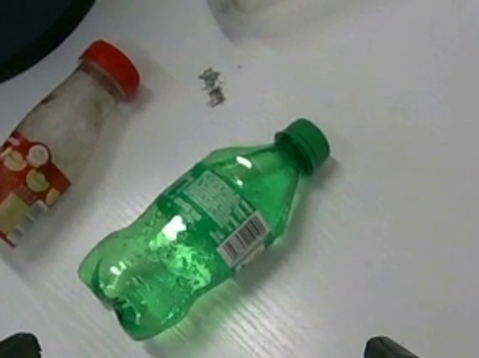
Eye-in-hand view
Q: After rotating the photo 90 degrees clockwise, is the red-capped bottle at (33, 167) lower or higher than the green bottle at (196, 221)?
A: higher
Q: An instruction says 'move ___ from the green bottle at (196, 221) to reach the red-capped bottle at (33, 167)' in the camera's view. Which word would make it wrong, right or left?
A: right
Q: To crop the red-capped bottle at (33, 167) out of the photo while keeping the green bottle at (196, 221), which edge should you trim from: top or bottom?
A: top
